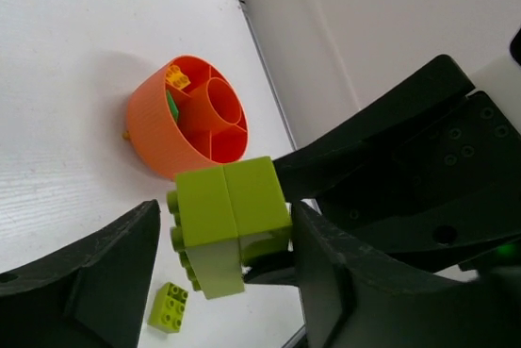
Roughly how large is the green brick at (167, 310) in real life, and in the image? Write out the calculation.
True size ~ 5.0 cm
Endpoints: (162, 330), (175, 285)
Apparent size = sqrt((175 - 162)**2 + (330 - 285)**2) = 47 px
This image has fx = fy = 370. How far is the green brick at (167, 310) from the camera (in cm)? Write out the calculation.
Depth = focal length * true size / apparent size = 370 * 5.0 / 47 = 39.4 cm
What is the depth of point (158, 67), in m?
0.559
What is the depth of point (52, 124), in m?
0.393
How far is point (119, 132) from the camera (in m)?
0.460
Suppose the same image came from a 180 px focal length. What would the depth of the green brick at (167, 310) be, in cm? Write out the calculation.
Depth = focal length * true size / apparent size = 180 * 5.0 / 47 = 19.1 cm
